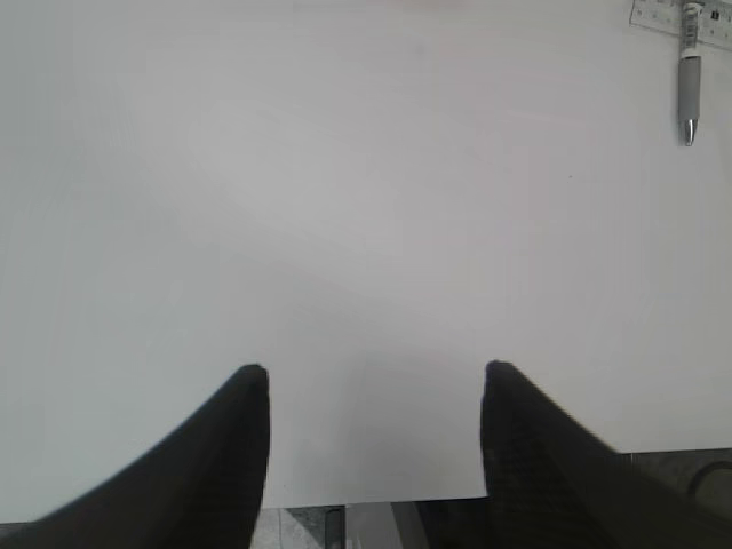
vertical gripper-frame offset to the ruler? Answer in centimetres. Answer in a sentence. According to the wrist camera, the ruler sits relative to the claw's center line at 7.5 centimetres up.
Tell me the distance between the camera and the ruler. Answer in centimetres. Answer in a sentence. The distance between the lens and the ruler is 36.3 centimetres.
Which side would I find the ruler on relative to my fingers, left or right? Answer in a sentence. With respect to the fingers, the ruler is located on the right.
